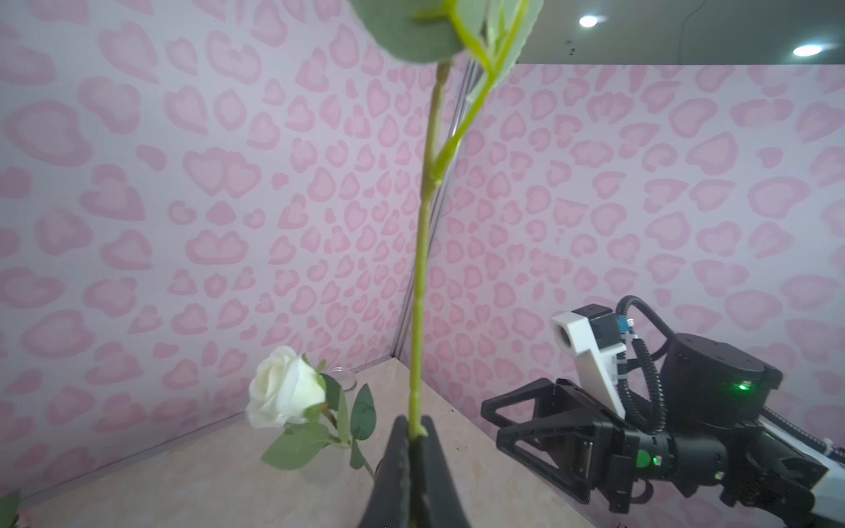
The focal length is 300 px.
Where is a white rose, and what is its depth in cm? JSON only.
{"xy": [286, 387], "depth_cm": 22.0}
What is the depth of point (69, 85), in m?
0.366
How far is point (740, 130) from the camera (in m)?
0.563
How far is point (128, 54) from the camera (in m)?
0.393
